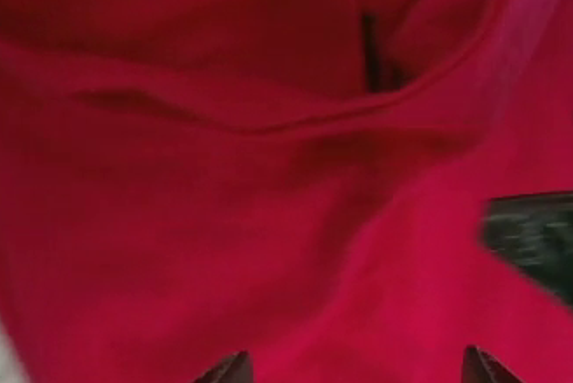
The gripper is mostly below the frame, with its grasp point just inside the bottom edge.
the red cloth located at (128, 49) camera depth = 17 centimeters
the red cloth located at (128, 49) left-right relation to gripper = left
